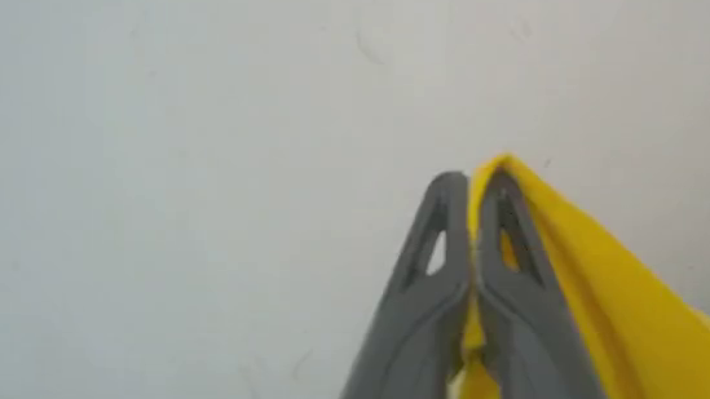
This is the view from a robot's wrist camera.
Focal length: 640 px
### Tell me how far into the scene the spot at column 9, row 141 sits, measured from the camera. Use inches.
Close to 16.2 in.

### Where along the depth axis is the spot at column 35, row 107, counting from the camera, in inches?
The depth is 15.9 in.

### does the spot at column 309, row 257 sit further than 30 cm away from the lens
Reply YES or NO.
YES

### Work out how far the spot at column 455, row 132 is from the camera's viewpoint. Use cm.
Approximately 42.1 cm.

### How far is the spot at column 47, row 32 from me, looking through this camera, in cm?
The camera is 38.5 cm from the spot at column 47, row 32.

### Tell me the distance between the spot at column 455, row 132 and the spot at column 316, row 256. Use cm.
That's roughly 12.8 cm.

